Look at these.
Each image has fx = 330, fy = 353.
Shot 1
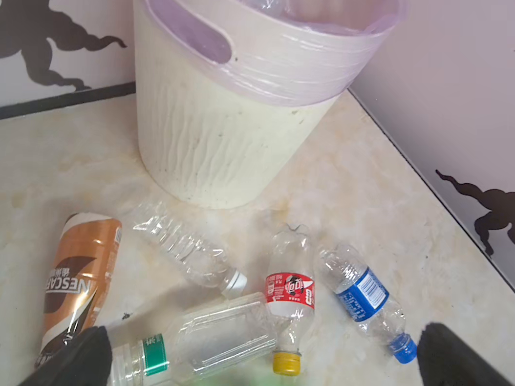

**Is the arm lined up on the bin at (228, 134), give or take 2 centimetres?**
No.

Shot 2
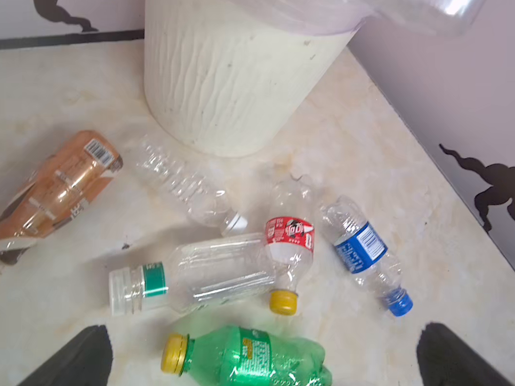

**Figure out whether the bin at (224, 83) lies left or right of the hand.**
left

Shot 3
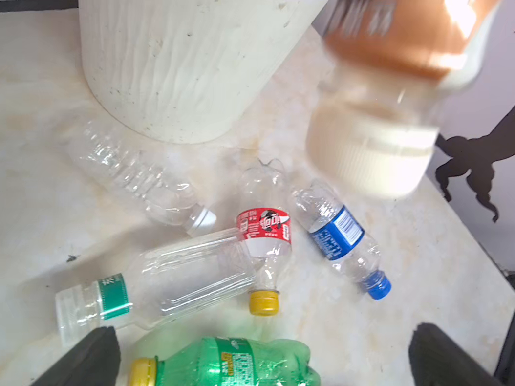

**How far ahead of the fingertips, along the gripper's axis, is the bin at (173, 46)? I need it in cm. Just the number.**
23.0

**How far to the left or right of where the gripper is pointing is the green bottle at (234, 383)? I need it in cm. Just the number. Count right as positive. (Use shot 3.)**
-2.0

